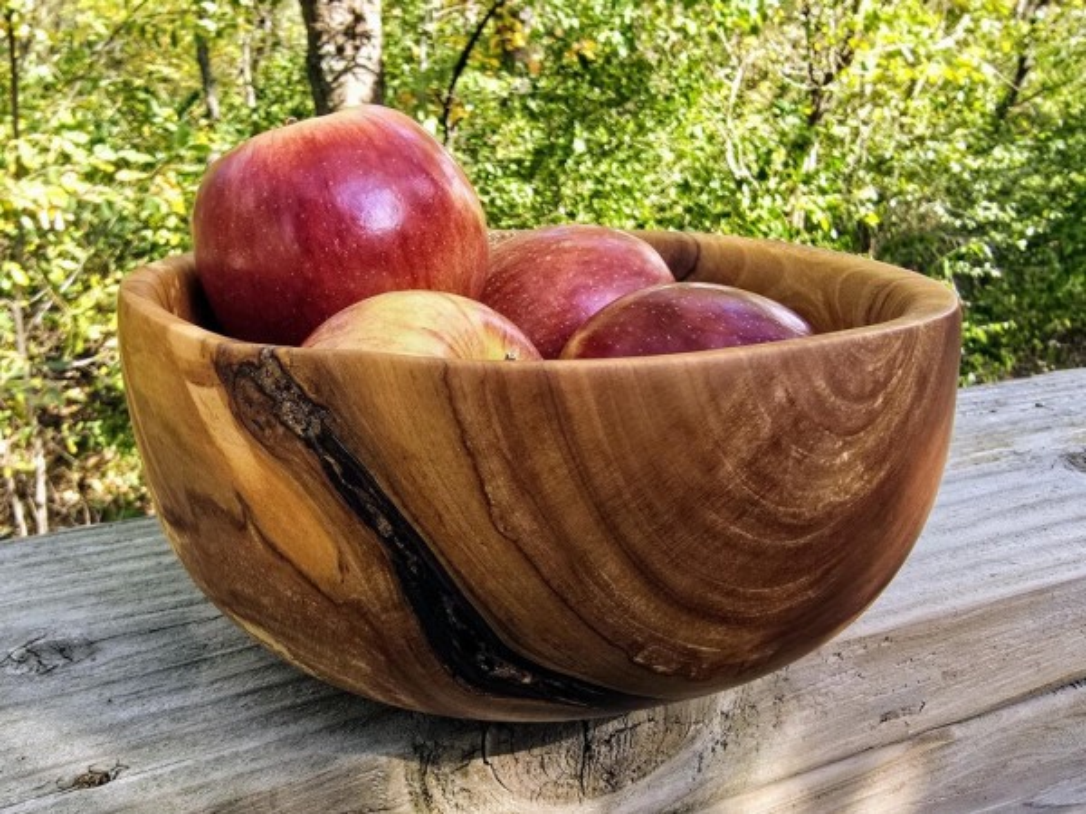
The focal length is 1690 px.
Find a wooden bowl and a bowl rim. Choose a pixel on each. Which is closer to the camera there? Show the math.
Wooden bowl: pixel (554, 487), depth ≈ 38.3 cm
Bowl rim: pixel (900, 281), depth ≈ 48.4 cm
Comparison: 38.3 < 48.4
Answer: wooden bowl
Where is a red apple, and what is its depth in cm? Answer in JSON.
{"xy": [333, 221], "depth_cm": 52.1}
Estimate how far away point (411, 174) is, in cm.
54.0
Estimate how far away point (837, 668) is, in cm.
52.1
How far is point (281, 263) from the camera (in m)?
0.519
